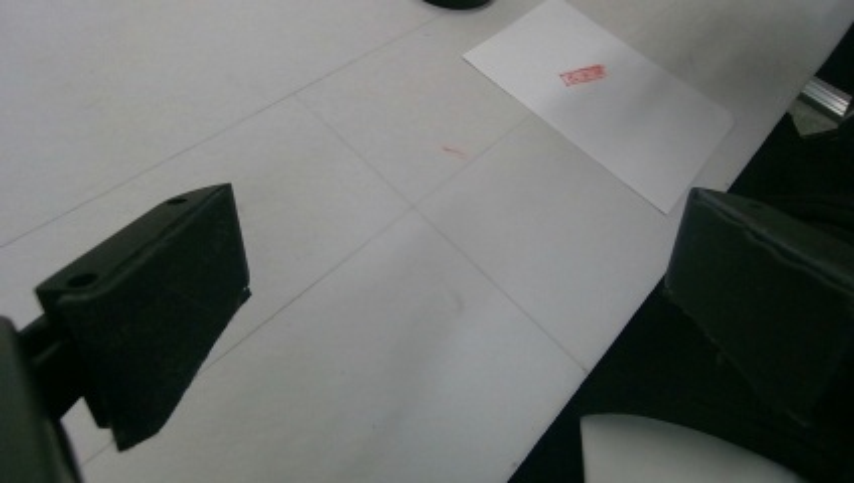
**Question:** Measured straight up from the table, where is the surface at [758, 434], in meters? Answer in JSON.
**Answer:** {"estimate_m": 0.000}

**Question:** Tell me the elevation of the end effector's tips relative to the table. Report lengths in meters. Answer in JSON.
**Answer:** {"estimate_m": 0.085}

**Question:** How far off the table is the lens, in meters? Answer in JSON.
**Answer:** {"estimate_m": 0.177}

